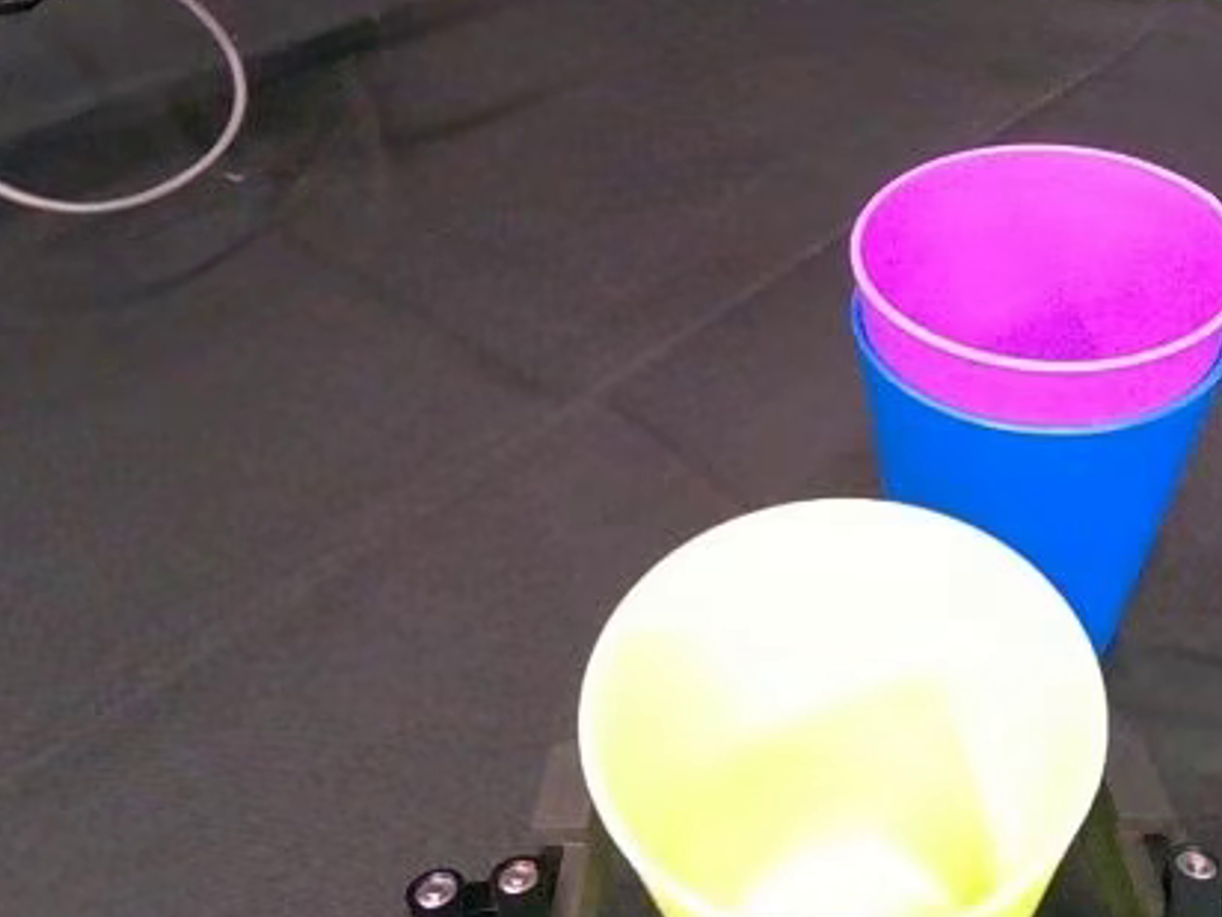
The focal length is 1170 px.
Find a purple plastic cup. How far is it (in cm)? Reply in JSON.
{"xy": [1045, 286], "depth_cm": 22.8}
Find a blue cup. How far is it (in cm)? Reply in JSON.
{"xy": [1078, 500], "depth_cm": 18.9}
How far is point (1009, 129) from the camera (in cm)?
40.5
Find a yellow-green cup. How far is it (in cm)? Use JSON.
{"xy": [849, 710], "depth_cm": 17.7}
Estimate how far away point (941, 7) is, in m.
0.48
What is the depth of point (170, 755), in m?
0.24
